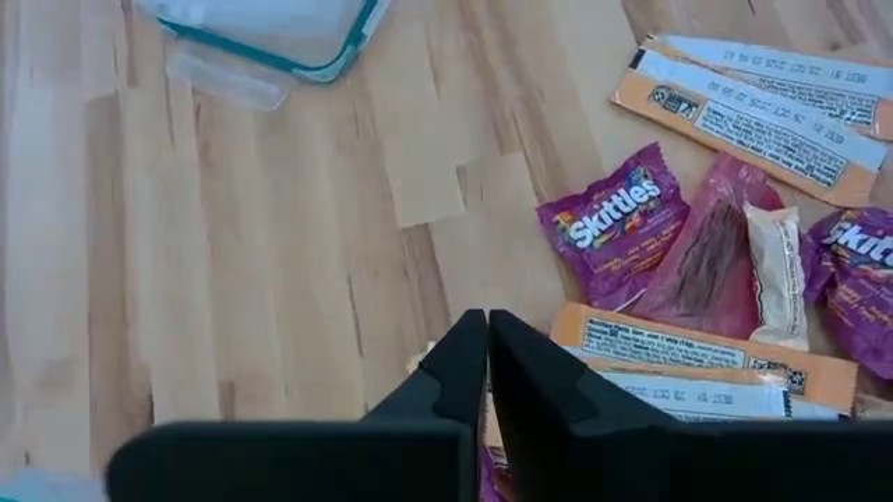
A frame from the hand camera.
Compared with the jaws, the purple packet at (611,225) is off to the right.
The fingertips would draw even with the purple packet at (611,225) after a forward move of 0.146 m.
